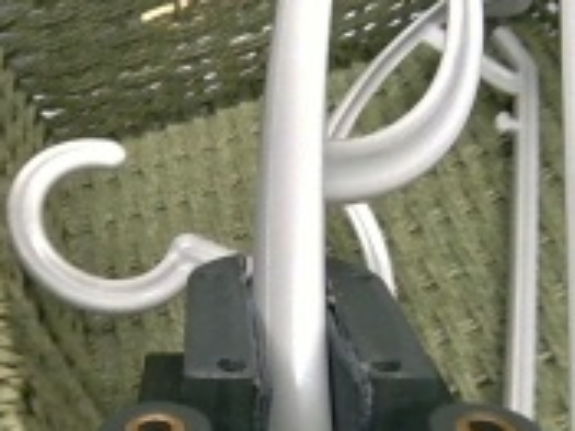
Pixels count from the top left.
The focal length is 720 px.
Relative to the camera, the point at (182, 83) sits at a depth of thirty-four centimetres.
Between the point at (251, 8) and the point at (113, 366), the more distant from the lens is the point at (251, 8).
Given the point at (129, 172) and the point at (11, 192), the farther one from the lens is the point at (129, 172).
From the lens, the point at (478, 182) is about thirty-two centimetres away.
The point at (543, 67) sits thirty-six centimetres from the camera.
